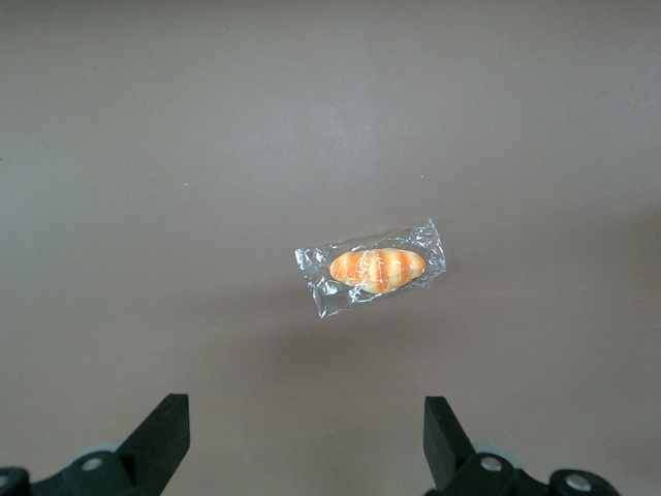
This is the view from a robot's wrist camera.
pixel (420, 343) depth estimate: 60 centimetres
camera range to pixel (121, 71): 55 centimetres
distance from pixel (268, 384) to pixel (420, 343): 24 centimetres
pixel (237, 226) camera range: 58 centimetres
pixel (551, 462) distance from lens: 62 centimetres
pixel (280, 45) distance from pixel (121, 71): 22 centimetres
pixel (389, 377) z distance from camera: 60 centimetres
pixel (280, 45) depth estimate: 55 centimetres
